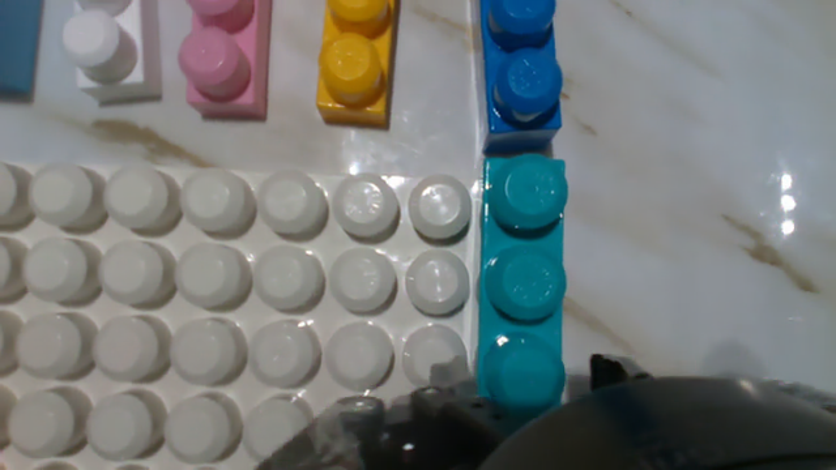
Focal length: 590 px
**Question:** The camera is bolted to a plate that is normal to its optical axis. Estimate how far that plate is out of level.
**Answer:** 6°.

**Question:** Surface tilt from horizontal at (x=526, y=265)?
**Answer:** 8°.

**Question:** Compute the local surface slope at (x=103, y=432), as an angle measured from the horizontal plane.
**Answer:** 3°.

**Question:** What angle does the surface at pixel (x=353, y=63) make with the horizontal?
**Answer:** 2°.

